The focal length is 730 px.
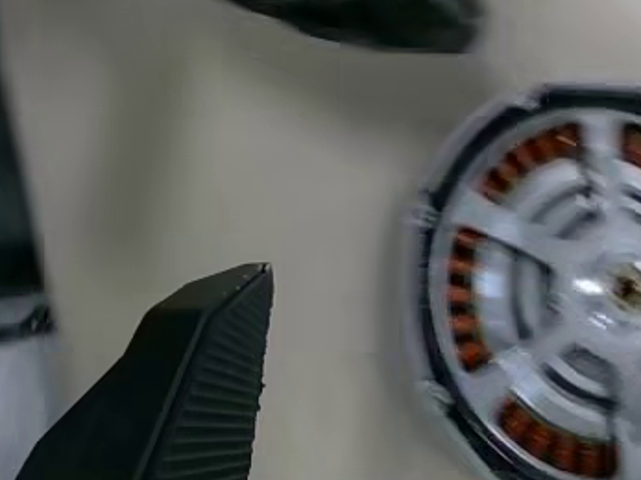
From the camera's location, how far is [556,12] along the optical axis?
0.175m

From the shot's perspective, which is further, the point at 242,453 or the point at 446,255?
the point at 446,255

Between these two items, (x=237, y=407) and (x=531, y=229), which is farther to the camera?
(x=531, y=229)

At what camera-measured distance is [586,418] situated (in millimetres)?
137

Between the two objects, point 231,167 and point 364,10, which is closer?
point 364,10

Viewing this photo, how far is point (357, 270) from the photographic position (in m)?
0.160

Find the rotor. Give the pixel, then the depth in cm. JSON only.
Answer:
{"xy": [612, 287], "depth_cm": 14.0}

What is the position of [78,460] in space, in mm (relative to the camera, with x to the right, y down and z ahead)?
(-20, 18, 63)

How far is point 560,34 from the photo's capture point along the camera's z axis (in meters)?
0.174

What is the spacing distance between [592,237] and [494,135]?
2.8cm

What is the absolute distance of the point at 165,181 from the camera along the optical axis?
6.37 inches

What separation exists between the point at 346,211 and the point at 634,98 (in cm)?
6.5

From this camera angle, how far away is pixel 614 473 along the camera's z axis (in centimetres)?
13.4

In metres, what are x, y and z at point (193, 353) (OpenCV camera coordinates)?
(-0.012, 0.011, 0.074)

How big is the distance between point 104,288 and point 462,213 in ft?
0.254

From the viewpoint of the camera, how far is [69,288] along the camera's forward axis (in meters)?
0.159

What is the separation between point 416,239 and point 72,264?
0.240ft

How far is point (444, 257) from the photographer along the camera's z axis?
5.67 inches
